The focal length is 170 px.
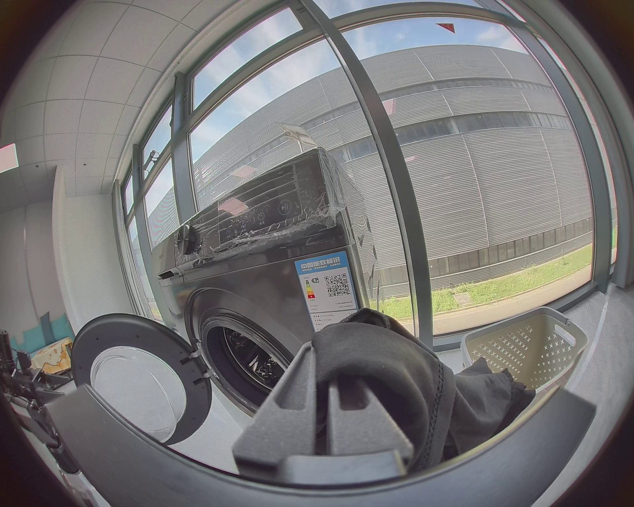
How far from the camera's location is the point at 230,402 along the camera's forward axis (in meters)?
0.43

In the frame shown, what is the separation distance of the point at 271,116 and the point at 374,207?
0.84 meters

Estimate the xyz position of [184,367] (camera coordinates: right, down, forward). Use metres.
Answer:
(-0.375, 0.323, 0.352)

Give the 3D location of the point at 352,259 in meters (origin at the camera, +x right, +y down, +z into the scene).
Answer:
(0.040, 0.007, 0.194)

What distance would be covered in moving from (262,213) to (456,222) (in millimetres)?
819

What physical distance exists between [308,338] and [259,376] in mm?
410

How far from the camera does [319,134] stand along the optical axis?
77.9 centimetres

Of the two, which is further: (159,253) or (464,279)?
(464,279)

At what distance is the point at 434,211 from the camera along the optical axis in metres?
0.66

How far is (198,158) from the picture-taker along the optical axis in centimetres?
118.7

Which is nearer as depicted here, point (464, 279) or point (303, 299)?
point (303, 299)

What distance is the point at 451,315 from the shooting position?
0.71 metres

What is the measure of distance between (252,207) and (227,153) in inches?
47.30

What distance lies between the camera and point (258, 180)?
21.8 centimetres

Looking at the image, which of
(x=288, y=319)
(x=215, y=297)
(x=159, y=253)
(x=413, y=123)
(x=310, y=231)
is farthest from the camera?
(x=413, y=123)

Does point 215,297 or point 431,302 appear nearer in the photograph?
point 215,297

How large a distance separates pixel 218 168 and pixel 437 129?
1.40 meters

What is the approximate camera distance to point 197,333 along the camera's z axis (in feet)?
1.27

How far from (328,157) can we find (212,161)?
139.3 cm

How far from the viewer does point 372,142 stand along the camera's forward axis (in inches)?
27.19

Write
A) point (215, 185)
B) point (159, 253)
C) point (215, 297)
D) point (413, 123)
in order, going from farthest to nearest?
point (215, 185) → point (413, 123) → point (159, 253) → point (215, 297)

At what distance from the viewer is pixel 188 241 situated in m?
0.28

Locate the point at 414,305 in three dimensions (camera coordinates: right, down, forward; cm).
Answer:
(43.8, 23.5, 69.4)
